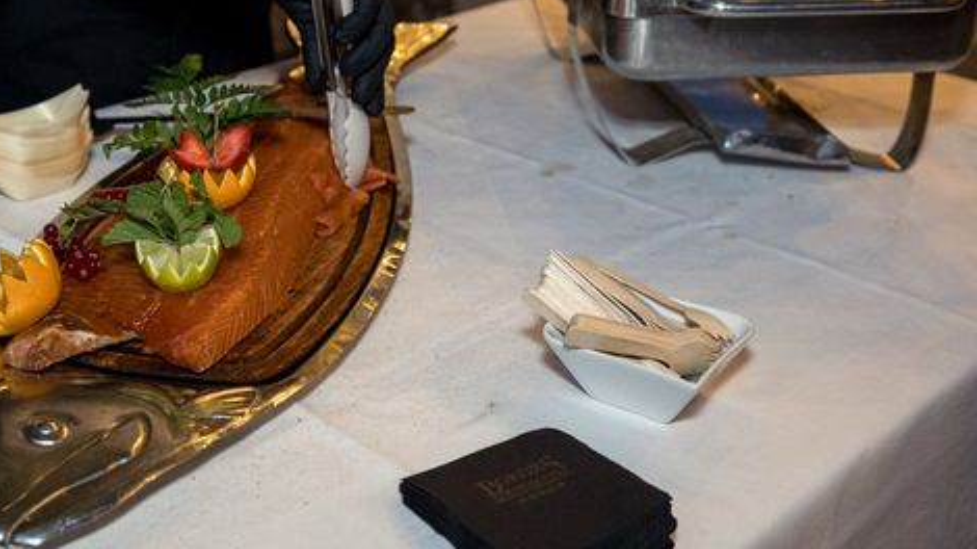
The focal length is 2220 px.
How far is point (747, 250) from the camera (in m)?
1.83
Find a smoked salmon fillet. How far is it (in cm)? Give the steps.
Position in the image: (233, 281)
Opposite edges: (25, 369), (341, 181)
Apparent span = √((341 − 25)² + (369 − 181)²) = 368 px
Physical span ≈ 27.0 cm
Distance = focal length × physical span / apparent span = 2220 × 27.0 / 368 = 162.9 cm
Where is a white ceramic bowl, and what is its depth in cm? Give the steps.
Position in the image: (645, 375)
Opposite edges: (572, 375), (745, 346)
Apparent span = √((745 − 572)² + (375 − 346)²) = 175 px
Physical span ≈ 12.3 cm
Distance = focal length × physical span / apparent span = 2220 × 12.3 / 175 = 156.0 cm
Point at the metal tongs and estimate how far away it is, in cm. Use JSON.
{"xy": [325, 19], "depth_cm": 176.0}
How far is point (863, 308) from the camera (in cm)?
174.3
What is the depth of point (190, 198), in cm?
168.9
